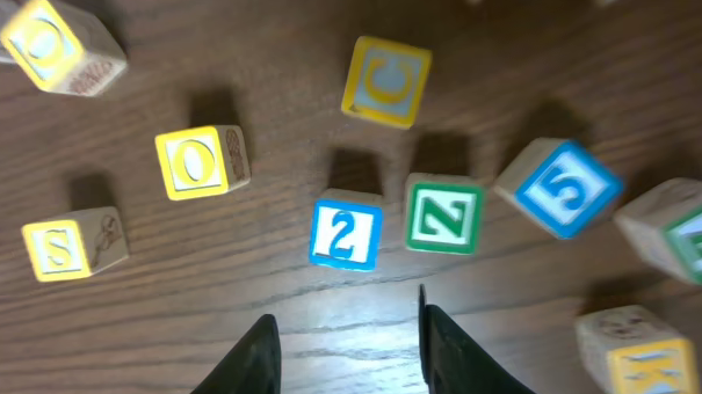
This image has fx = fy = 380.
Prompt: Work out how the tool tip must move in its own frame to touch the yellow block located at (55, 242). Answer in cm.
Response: Left: 14.0 centimetres, down: 2.1 centimetres, forward: 8.5 centimetres

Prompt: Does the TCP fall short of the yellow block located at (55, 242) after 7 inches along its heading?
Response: No

